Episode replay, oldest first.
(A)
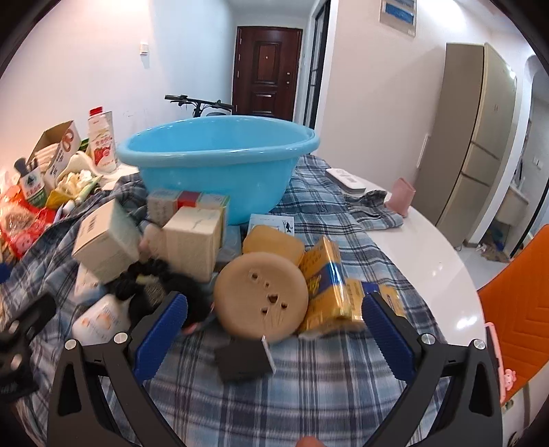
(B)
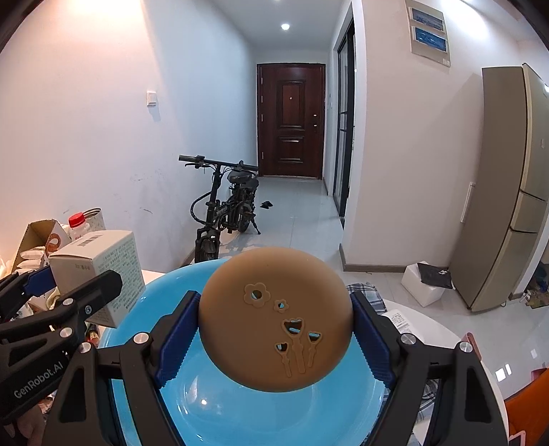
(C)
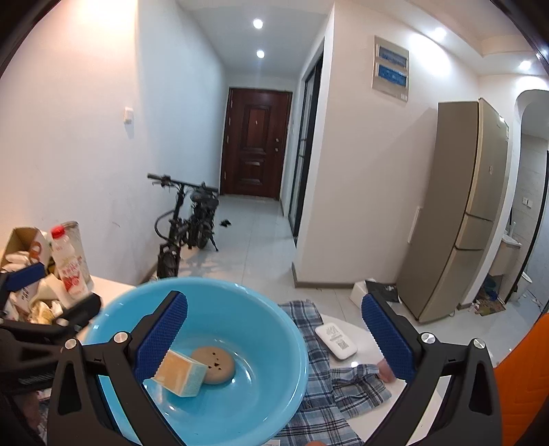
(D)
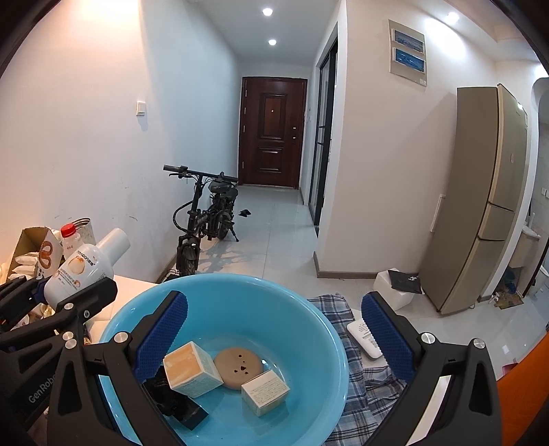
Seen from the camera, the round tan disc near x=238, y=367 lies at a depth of 10.7 inches.
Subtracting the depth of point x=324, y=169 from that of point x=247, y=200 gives 38.1 inches.
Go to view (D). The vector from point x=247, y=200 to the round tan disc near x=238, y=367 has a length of 121.2 inches.
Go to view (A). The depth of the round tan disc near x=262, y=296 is 6.7 inches.
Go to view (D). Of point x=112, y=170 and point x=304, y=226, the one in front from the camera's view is point x=112, y=170.
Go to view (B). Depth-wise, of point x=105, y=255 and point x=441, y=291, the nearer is point x=105, y=255.
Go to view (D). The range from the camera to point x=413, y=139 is 44.6 inches.
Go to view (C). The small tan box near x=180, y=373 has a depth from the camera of 8.5 inches.
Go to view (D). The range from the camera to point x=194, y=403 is 8.3 inches.
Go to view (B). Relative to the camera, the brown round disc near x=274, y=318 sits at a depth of 3.8 inches.
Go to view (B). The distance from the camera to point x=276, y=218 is 96.0 inches.
